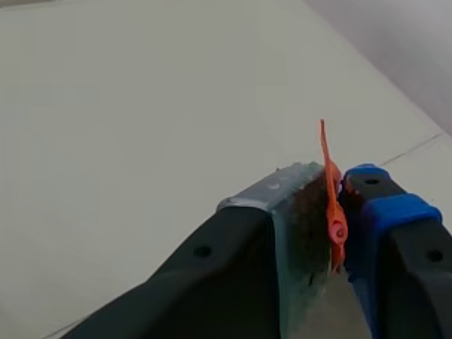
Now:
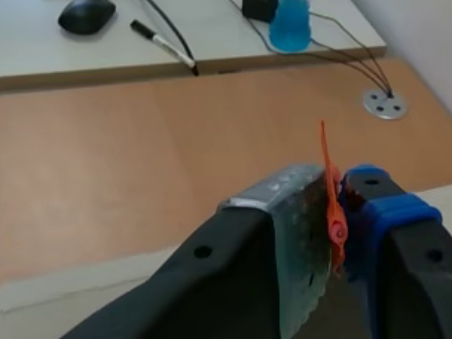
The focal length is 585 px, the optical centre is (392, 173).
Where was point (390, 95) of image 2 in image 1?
out of view
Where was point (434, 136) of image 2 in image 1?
out of view
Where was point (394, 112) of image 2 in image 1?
out of view
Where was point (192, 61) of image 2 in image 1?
out of view
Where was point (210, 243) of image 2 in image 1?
on the gripper
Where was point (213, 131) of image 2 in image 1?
out of view
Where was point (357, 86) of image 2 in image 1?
out of view
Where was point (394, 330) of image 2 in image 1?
on the gripper
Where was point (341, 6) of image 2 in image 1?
out of view
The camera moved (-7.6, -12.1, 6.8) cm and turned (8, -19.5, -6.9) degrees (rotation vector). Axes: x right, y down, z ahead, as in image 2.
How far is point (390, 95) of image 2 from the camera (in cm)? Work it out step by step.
In image 1: out of view, so can't triangulate
Estimated depth ≈ 97.5 cm
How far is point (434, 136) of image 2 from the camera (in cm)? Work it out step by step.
In image 1: out of view, so can't triangulate
Estimated depth ≈ 94.5 cm
